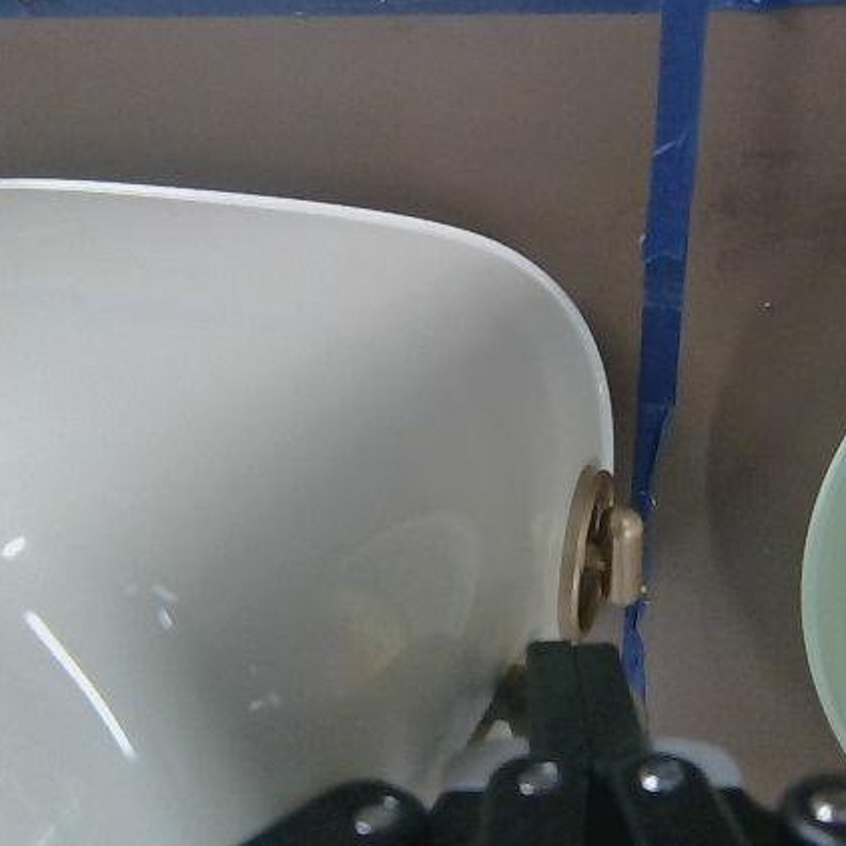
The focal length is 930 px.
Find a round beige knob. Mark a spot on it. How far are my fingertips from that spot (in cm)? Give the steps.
Where the fingertips would meet: at (573, 707), depth: about 16.0 cm
Round beige knob: at (598, 556), depth: about 20.9 cm
Ahead = object depth - fingertip depth = 20.9 - 16.0 = 4.9 cm
Right of the fingertips: about 0.9 cm
Down from the fingertips: about -1.5 cm
Straight-line distance = sqrt(ahead^2 + right^2 + down^2) = sqrt(4.9^2 + 0.9^2 + (-1.5)^2) = 5.2 cm
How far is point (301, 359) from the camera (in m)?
0.149
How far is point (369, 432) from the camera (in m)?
0.145
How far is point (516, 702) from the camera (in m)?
0.169
